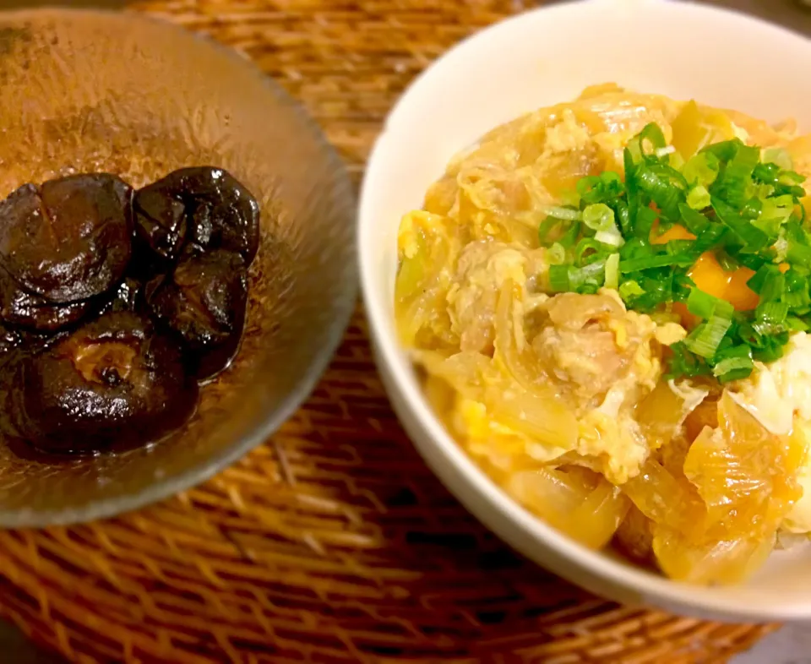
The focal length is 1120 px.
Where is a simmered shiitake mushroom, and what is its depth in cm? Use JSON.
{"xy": [104, 388], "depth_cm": 28.8}
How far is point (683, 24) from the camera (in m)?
0.35
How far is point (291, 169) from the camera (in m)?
0.32
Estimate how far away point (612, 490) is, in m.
0.28
